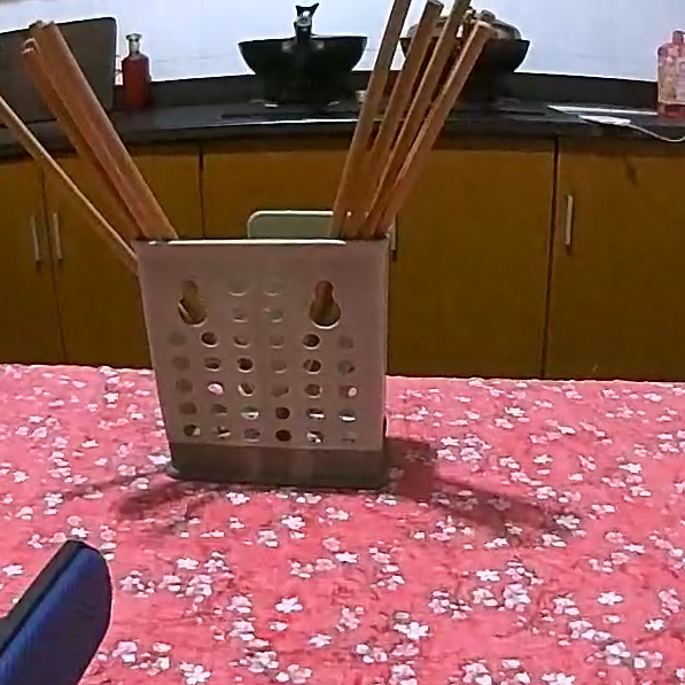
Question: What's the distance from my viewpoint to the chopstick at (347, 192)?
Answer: approx. 0.336 m

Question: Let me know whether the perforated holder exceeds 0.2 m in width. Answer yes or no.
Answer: no

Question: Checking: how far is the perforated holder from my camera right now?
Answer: approx. 0.368 m

